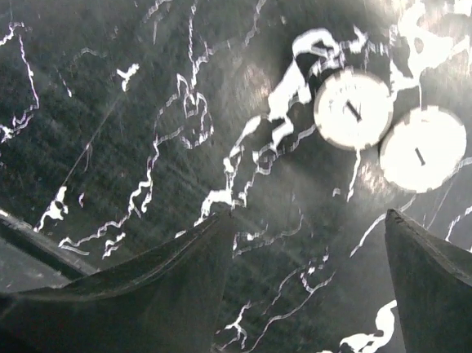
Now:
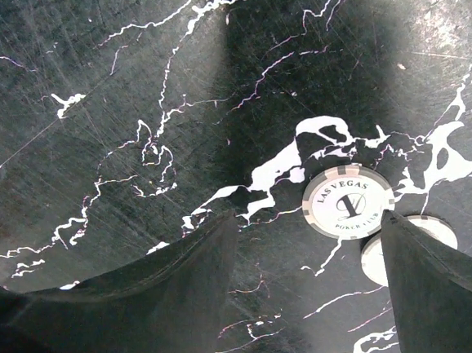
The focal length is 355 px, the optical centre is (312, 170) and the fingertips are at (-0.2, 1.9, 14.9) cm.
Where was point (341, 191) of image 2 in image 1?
[343, 98]
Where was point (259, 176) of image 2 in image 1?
[274, 103]
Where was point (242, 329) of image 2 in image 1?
[296, 282]
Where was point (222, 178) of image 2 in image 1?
[247, 113]
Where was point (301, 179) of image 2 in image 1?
[309, 98]
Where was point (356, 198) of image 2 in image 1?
[357, 101]
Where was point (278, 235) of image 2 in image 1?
[304, 160]
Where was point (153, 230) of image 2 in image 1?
[202, 180]
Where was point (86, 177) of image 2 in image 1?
[146, 140]
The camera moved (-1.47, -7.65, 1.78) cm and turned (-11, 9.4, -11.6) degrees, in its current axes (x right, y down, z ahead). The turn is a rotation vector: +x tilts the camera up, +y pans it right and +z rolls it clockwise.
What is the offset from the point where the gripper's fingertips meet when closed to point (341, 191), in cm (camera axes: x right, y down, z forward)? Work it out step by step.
In image 1: (343, 98)
Lens distortion: small
Without the rotation = (343, 98) rotated by (11, -9.4, 11.6) degrees = (307, 26)
Shift in y = 26 - 191 = -165 px
Pixels from centre = 26 - 170 = -144 px
Depth = (focal length · move down - pixels from centre · move ahead) / shift = (355 · (-7.65) - (-144) · 1.78) / (-165) = (-2715.75 - (-256.32)) / (-165) = -2459.43 / (-165) = 14.9 cm
Right of the camera = (x - centre x) · depth / focal length = (341 - 312) · 14.9 / 355 = 1.2 cm
Down from the camera = (y - centre y) · depth / focal length = (191 - 170) · 14.9 / 355 = 0.9 cm
From the fingertips = (right, down, depth) - fingertips = (1.2, 0.9, 14.9) - (-0.2, 1.9, 14.9) = (1.4, -1.0, 0.0) cm
Between the fingers? maybe
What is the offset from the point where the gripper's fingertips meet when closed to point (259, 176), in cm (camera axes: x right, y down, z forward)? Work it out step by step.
In image 1: (274, 103)
Lens distortion: small
Without the rotation = (274, 103) rotated by (11, -9.4, 11.6) degrees = (233, 13)
Shift in y = 13 - 176 = -163 px
Pixels from centre = 13 - 170 = -157 px
Depth = (focal length · move down - pixels from centre · move ahead) / shift = (355 · (-7.65) - (-157) · 1.78) / (-163) = (-2715.75 - (-279.46)) / (-163) = -2436.29 / (-163) = 14.9 cm
Right of the camera = (x - centre x) · depth / focal length = (259 - 312) · 14.9 / 355 = -2.2 cm
Down from the camera = (y - centre y) · depth / focal length = (176 - 170) · 14.9 / 355 = 0.3 cm
From the fingertips = (right, down, depth) - fingertips = (-2.2, 0.3, 14.9) - (-0.2, 1.9, 14.9) = (-2.0, -1.6, 0.0) cm
Between the fingers? maybe
